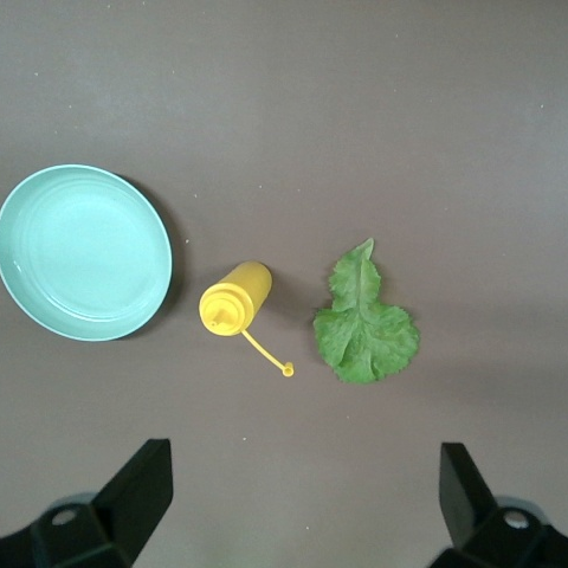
Question: Relative to my gripper, is the leaf on the left or the right?
Answer: right

Question: how far in front of the tool tip is the leaf, along the approach
Answer: approximately 0.368 meters

